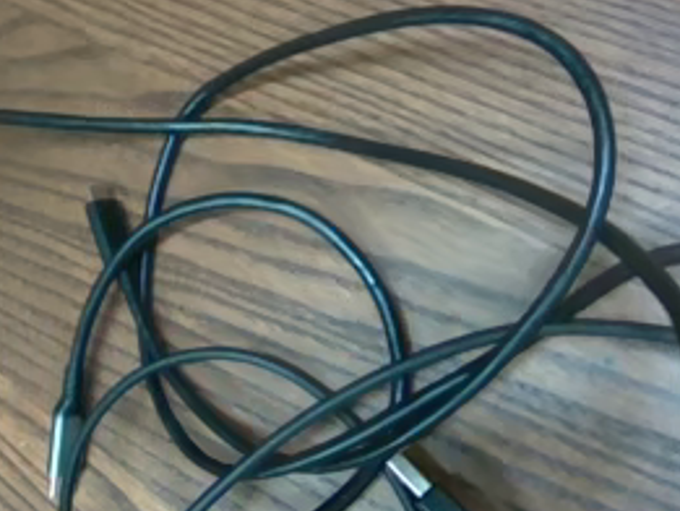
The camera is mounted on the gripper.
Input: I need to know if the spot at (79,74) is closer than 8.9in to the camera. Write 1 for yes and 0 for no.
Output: 0
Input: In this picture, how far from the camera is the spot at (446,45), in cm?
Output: Estimated at 26cm.
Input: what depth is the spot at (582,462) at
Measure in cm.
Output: I'd estimate 23cm.
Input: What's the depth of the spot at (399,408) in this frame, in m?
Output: Close to 0.23m.
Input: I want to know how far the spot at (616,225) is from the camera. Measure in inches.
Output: I'd estimate 9in.
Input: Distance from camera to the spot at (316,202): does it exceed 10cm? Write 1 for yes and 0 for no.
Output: 1
